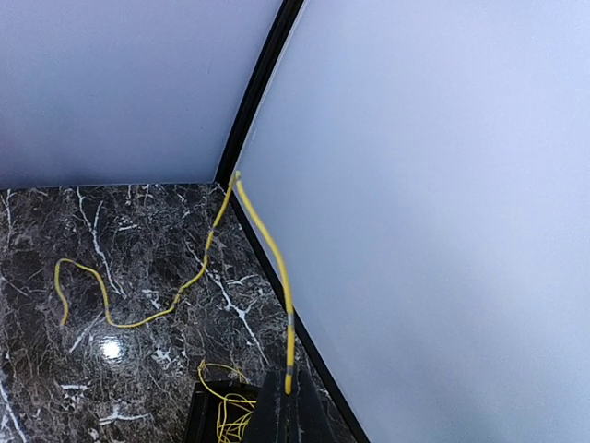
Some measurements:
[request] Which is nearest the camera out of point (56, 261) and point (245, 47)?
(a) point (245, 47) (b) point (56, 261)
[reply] b
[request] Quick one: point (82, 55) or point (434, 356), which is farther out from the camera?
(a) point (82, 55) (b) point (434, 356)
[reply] a
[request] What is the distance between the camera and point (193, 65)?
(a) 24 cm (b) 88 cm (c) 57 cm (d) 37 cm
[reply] c
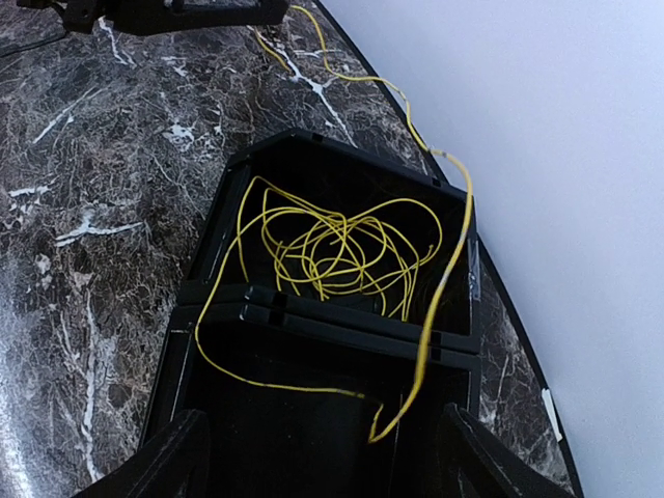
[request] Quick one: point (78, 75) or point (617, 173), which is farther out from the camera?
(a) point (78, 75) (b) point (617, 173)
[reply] a
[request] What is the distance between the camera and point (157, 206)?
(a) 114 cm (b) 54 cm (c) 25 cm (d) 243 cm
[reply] c
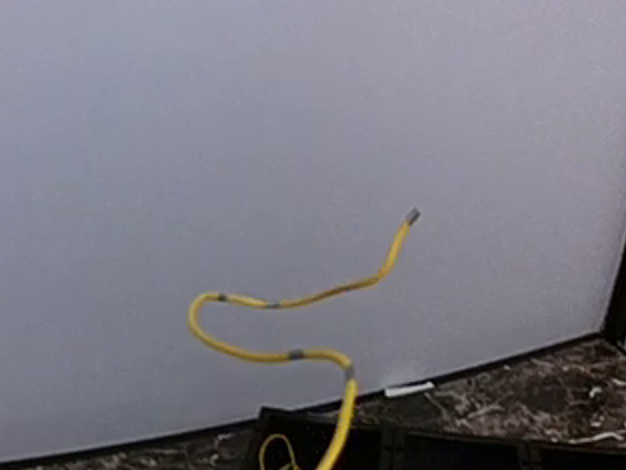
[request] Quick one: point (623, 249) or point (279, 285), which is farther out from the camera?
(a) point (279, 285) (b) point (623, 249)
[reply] b
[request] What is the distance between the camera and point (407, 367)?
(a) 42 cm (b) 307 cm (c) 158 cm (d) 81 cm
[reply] d
